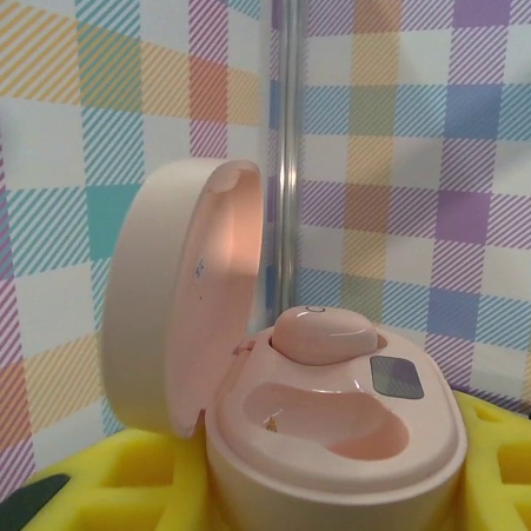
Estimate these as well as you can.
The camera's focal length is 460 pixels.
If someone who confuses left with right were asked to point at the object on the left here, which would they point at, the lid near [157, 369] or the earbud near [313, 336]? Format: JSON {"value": "the earbud"}
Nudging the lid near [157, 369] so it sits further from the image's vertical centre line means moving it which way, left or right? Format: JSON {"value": "left"}
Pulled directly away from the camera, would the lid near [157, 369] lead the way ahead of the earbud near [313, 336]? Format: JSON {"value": "no"}
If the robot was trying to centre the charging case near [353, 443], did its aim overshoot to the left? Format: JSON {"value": "yes"}
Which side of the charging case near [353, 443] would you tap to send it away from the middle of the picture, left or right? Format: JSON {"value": "left"}
